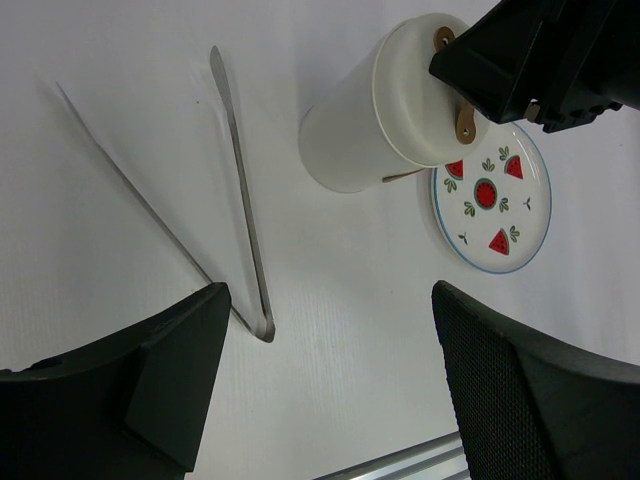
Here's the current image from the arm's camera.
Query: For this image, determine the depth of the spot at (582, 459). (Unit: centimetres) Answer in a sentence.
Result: From the lens, the spot at (582, 459) is about 6.3 centimetres away.
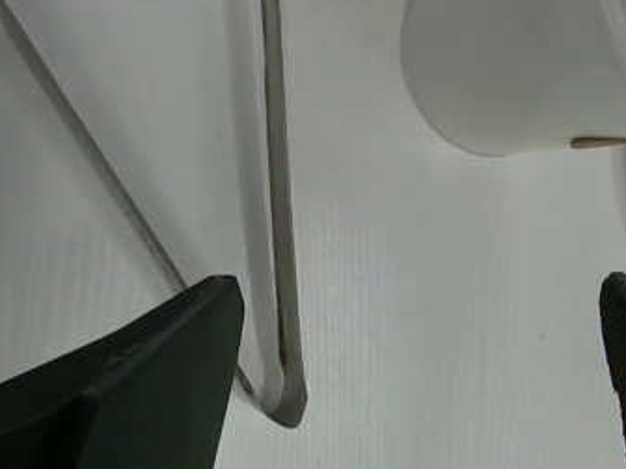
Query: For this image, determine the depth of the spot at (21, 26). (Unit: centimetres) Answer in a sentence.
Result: From the lens, the spot at (21, 26) is about 28.5 centimetres away.
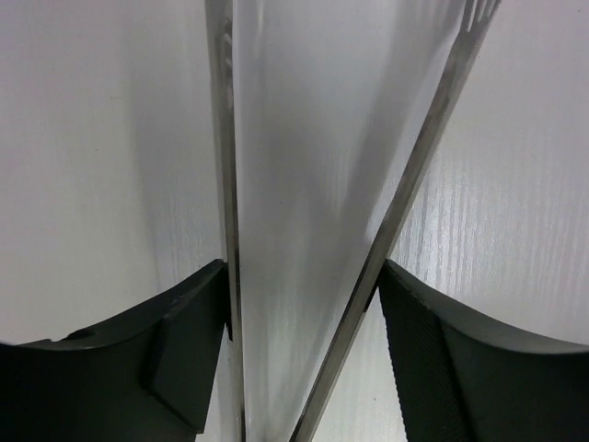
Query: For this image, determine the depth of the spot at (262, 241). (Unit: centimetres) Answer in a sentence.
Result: From the lens, the spot at (262, 241) is about 14.8 centimetres away.
